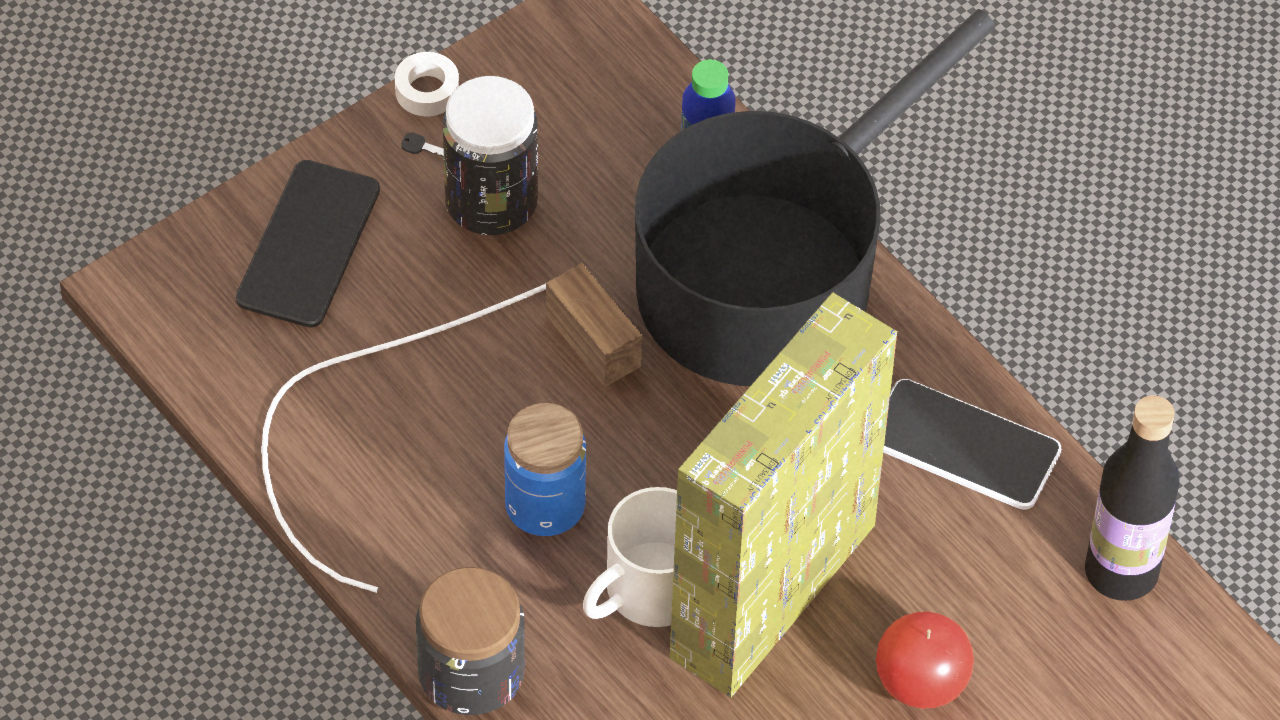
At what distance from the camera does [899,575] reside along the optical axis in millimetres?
3596

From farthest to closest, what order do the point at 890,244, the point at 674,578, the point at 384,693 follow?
the point at 890,244 > the point at 384,693 > the point at 674,578

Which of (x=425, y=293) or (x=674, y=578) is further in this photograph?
(x=425, y=293)

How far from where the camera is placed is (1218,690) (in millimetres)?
3542

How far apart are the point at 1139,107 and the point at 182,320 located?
1516 millimetres

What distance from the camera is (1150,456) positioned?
11.268 ft

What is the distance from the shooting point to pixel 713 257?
3.759 metres

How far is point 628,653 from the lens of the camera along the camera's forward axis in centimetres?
355.2

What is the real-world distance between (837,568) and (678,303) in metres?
0.250

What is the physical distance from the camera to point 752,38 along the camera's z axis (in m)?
4.941

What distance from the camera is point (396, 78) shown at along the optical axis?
151.13 inches

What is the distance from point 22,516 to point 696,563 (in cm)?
135.9

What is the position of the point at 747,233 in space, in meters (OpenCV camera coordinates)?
(0.090, -0.106, 3.774)

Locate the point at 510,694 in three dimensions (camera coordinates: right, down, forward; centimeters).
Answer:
(-10.1, 26.2, 351.3)

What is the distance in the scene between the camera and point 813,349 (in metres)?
3.375

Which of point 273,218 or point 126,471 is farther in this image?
point 126,471

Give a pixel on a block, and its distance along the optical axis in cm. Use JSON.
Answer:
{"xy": [593, 324], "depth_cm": 366.6}

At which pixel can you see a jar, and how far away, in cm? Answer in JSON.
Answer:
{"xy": [470, 641], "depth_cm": 344.2}

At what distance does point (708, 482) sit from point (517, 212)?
1.688 feet
